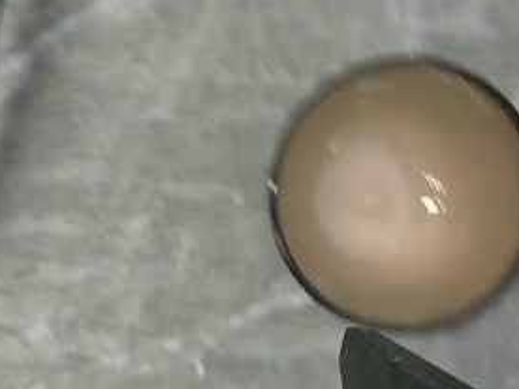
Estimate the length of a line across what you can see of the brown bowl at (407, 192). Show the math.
Physical size ≈ 12.8 cm
Edges: (387, 61), (425, 327)
Apparent size = √((425 - 387)² + (327 - 61)²) = 269 px
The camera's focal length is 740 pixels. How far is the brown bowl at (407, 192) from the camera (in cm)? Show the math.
Depth = focal length × physical size / apparent size = 740 × 12.8 / 269 = 35.2 cm
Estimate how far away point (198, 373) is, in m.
0.39
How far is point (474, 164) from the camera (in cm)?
35.4
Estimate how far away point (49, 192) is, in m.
0.39
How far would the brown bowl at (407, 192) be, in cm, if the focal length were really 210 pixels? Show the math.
Depth = focal length × physical size / apparent size = 210 × 12.8 / 269 = 10.0 cm
